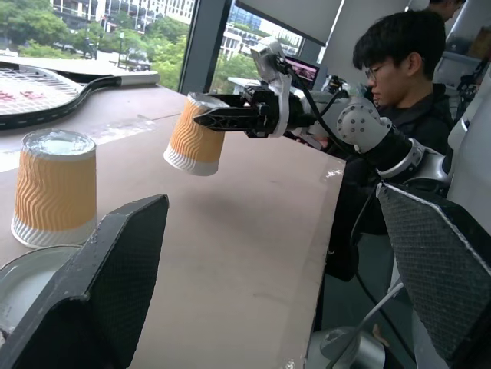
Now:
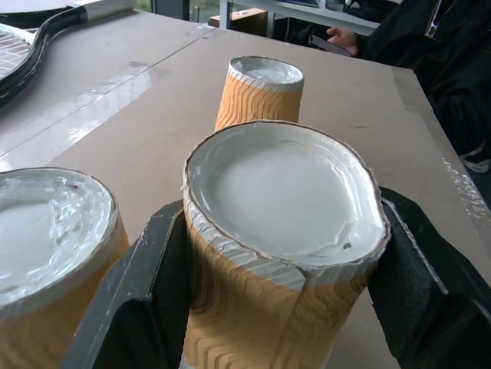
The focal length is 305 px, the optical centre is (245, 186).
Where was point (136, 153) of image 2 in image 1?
[118, 161]
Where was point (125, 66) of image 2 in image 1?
[133, 116]
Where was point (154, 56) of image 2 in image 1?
[156, 115]
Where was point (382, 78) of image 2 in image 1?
[317, 161]
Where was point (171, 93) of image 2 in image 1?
[156, 137]
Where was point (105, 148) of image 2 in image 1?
[101, 155]
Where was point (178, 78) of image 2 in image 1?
[165, 130]
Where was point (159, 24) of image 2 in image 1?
[170, 96]
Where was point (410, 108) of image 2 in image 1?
[322, 181]
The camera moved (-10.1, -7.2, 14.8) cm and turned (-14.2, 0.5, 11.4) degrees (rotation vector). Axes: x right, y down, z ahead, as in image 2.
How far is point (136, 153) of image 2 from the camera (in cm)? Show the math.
Match in image 1: (118, 161)
Lens distortion: small
Corrected for the turn = (118, 161) rotated by (14.2, -0.5, -11.4) degrees = (99, 110)
Parallax in y = 110 − 153 = -43 px
Pixels from centre = 110 − 186 = -76 px
Depth = (focal length × move down − pixels from centre × move ahead) / parallax = (305 × (-7.2) − (-76) × 14.8) / (-43) = (-2196 − (-1124.8)) / (-43) = -1071.2 / (-43) = 24.9 cm
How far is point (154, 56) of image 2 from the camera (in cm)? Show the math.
Match in image 1: (156, 115)
Lens distortion: small
Corrected for the turn = (156, 115) rotated by (14.2, -0.5, -11.4) degrees = (124, 51)
Parallax in x = 124 − 154 = -30 px
Pixels from centre = 124 − 245 = -121 px
Depth = (focal length × move right − pixels from centre × move ahead) / parallax = (305 × (-10.1) − (-121) × 14.8) / (-30) = (-3080.5 − (-1790.8)) / (-30) = -1289.7 / (-30) = 43.0 cm
